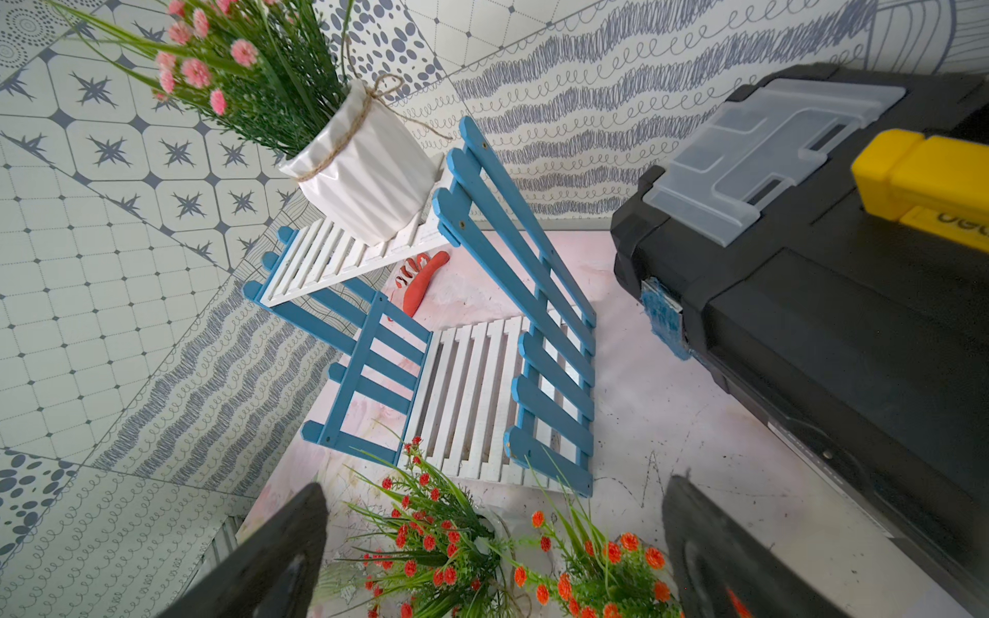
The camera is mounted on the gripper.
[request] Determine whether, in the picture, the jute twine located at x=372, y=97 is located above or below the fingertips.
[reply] above
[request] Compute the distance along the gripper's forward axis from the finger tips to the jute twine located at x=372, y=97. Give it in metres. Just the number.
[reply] 0.22
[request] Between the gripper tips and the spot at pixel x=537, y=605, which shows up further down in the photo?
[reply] the spot at pixel x=537, y=605
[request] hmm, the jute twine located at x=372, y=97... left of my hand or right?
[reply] left
